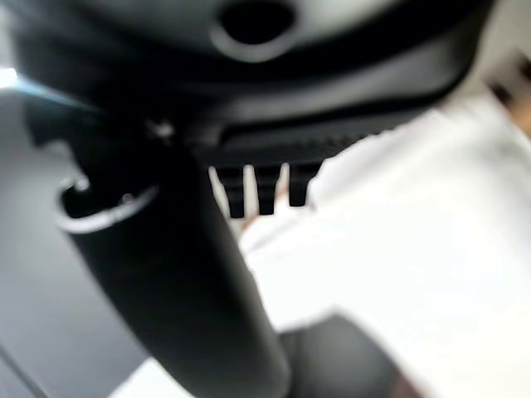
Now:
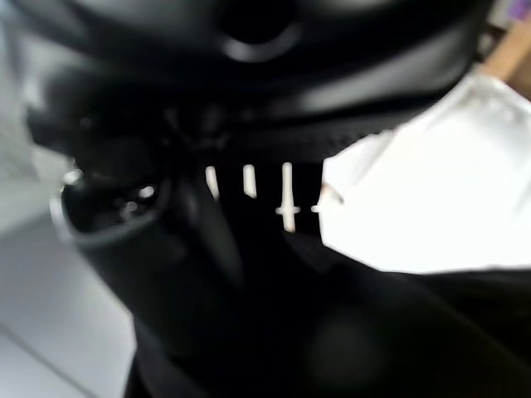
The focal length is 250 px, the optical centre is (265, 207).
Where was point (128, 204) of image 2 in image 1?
moved
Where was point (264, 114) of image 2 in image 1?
on the gripper
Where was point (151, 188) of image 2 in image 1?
moved
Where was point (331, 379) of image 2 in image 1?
out of view
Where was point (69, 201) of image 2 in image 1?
on the gripper
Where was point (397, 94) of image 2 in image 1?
on the gripper
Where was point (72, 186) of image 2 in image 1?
on the gripper
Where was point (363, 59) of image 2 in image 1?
on the gripper
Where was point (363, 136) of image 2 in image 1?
on the gripper
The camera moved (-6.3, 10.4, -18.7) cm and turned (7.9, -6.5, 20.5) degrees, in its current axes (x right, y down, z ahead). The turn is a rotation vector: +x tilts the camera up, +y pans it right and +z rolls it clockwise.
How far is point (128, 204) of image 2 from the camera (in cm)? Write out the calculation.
Match in image 1: it moved, so can't triangulate
Estimated depth ≈ 6.5 cm
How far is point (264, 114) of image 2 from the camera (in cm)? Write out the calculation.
Match in image 1: it moves with the camera, so can't triangulate
Estimated depth ≈ 5.9 cm
